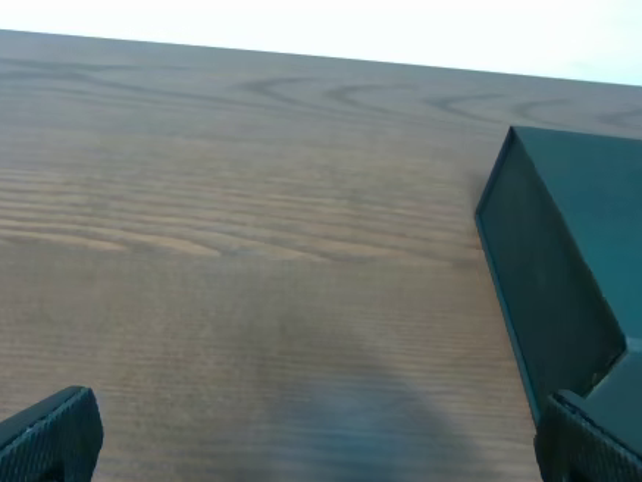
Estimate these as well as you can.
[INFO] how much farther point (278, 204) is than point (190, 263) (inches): 2.2
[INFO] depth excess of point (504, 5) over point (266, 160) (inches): 6.5
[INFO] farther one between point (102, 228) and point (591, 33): point (591, 33)
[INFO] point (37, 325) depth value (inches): 10.5
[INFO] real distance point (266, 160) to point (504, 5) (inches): 15.0
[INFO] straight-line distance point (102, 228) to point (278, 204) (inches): 5.0
